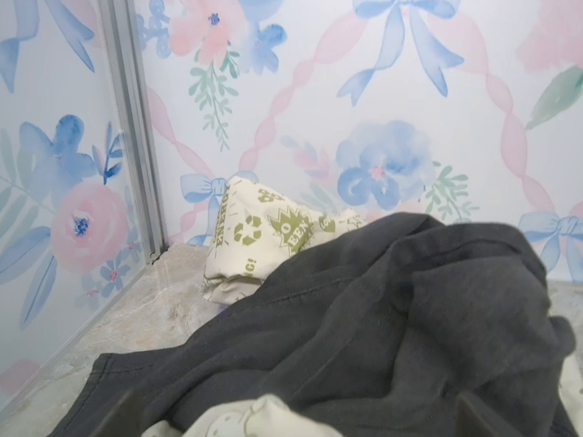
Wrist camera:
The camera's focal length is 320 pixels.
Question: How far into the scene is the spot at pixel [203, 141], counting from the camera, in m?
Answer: 0.542

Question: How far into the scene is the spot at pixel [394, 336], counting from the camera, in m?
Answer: 0.197

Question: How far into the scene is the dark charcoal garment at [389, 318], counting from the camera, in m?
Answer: 0.203

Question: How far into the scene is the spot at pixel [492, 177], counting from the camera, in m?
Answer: 0.493

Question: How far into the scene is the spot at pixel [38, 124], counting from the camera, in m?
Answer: 0.378

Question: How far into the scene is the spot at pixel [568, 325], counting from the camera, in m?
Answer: 0.146

